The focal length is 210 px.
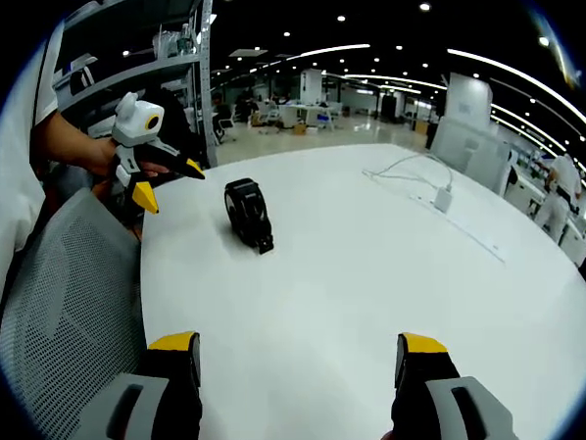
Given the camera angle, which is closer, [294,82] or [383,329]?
[383,329]

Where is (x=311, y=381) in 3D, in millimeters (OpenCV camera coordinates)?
(15, 142, 142)

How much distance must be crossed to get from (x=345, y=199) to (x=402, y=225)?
121 mm

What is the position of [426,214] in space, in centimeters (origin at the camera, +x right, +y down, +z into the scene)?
(26.7, -1.5, 35.5)

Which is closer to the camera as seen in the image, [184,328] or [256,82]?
[184,328]

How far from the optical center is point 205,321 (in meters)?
0.190

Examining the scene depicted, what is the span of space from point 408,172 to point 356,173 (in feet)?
0.580

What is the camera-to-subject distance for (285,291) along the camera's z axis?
0.226 metres

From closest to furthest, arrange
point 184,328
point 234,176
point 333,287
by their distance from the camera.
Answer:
point 184,328
point 333,287
point 234,176

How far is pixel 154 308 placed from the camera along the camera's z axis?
0.199m

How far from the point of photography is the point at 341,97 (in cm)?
491.8

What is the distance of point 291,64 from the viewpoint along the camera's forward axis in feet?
15.127

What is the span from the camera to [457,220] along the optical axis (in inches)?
13.42

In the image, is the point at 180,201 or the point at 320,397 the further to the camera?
the point at 180,201

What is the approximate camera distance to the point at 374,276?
0.240m

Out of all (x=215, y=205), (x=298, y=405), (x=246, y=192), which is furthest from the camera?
(x=215, y=205)

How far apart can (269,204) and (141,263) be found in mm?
257

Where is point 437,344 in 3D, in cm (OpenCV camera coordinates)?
(7.4, 6.2, 7.2)

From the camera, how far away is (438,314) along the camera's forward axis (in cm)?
18.5

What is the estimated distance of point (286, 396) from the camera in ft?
0.430

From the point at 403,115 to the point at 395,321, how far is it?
6.131m

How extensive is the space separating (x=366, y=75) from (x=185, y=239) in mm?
6266

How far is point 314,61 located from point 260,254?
242.82 inches
